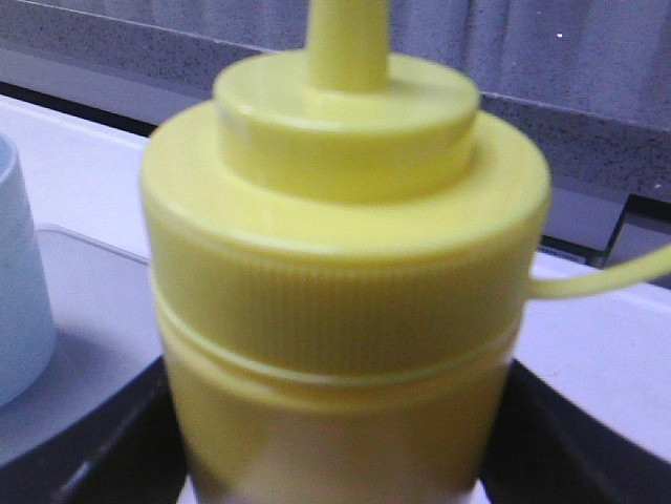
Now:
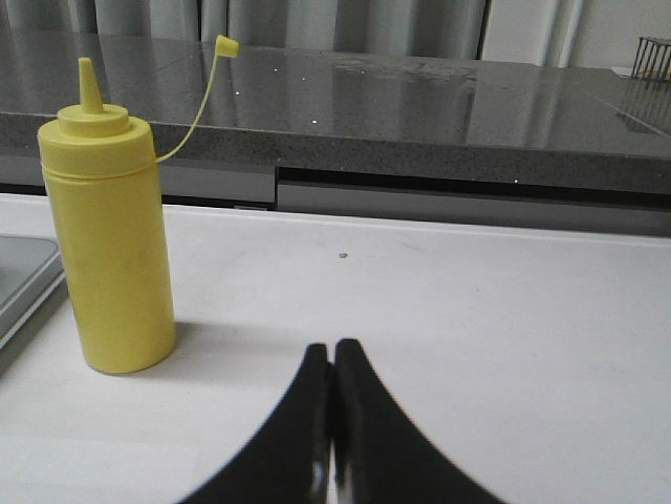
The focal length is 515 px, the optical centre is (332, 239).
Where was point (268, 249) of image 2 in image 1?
[608, 371]
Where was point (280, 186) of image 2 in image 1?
[625, 226]
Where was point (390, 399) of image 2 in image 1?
on the gripper
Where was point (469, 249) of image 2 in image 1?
out of view
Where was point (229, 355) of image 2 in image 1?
out of view
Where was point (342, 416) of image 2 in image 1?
on the gripper
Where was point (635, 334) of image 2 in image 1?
out of view
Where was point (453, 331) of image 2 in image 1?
out of view
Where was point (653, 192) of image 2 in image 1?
out of view
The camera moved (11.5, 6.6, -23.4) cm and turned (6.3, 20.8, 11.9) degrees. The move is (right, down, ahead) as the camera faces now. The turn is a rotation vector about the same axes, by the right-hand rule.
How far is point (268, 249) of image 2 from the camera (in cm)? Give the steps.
Same point in image 1: (608, 371)
Lens distortion: small
Without the rotation = (608, 371) rotated by (-6.3, -20.8, -11.9) degrees = (428, 377)
Disparity in x = 428 - 268 = 160 px
Pixels from centre = 428 - 332 = 96 px
Depth = (focal length × move right - pixels from centre × move ahead) / disparity = (515 × 11.5 - 96 × (-23.4)) / 160 = (5922.5 - (-2246.4)) / 160 = 8168.9 / 160 = 51.1 cm
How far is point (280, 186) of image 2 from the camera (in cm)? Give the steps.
Same point in image 1: (625, 226)
Lens distortion: small
Without the rotation = (625, 226) rotated by (-6.3, -20.8, -11.9) degrees = (411, 246)
Disparity in x = 411 - 280 = 131 px
Pixels from centre = 411 - 332 = 79 px
Depth = (focal length × move right - pixels from centre × move ahead) / disparity = (515 × 11.5 - 79 × (-23.4)) / 131 = (5922.5 - (-1848.6)) / 131 = 7771.1 / 131 = 59.3 cm
